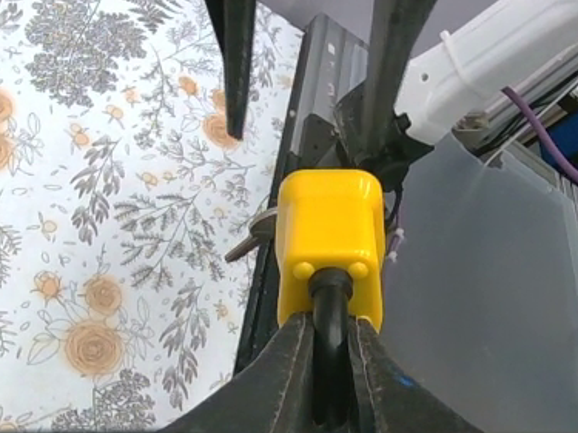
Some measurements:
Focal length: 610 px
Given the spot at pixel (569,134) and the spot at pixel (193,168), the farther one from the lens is the spot at pixel (569,134).
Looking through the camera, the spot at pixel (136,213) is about 0.506 m away.
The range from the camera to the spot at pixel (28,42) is 0.533 m.
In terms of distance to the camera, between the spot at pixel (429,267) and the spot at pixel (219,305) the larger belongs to the spot at pixel (429,267).
